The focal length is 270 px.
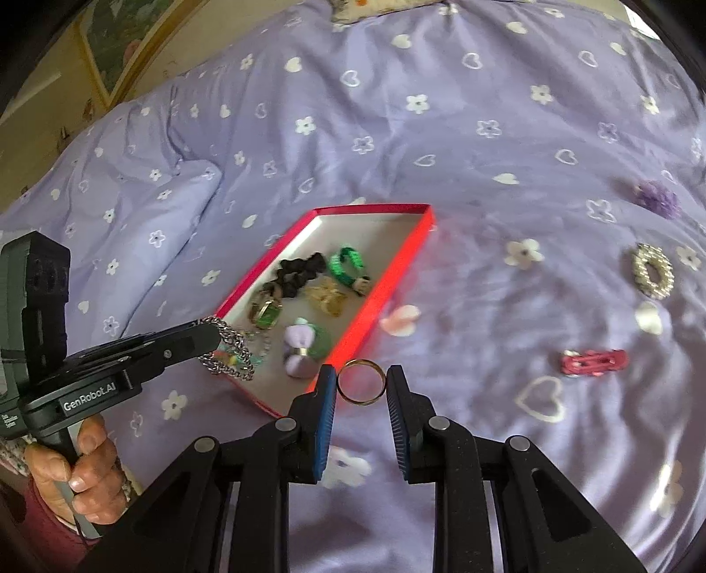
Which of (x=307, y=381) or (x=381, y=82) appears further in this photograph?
(x=381, y=82)

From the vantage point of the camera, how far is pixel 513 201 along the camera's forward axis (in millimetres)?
282

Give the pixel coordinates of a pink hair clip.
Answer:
(593, 361)

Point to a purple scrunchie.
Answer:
[655, 198]

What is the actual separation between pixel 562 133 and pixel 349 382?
521mm

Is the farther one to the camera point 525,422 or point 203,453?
point 525,422

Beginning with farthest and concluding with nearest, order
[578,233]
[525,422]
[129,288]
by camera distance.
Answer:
[129,288], [578,233], [525,422]

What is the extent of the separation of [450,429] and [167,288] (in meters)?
0.630

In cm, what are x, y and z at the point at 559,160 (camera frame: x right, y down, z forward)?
(31.6, -22.3, 29.5)

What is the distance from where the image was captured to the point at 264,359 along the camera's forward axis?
0.276 metres

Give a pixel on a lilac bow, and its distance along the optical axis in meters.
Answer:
[300,347], 0.244 meters

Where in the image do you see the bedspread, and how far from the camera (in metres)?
(485, 176), 0.329 metres

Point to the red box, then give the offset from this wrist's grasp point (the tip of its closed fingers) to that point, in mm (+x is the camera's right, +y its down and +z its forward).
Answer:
(399,269), offset (40, -70, 142)

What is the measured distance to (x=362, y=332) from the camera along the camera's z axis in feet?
0.781

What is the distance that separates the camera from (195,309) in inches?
15.77

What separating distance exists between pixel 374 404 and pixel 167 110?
1.045 m

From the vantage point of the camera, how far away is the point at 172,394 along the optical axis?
10.80 inches

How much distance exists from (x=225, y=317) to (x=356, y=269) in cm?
19.3

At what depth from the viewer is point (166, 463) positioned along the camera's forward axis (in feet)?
0.660

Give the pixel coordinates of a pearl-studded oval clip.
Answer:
(652, 271)

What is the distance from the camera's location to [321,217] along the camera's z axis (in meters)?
0.435

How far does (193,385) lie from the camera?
28.1cm

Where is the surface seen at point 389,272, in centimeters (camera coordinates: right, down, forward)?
(3.0, -2.9, 25.7)
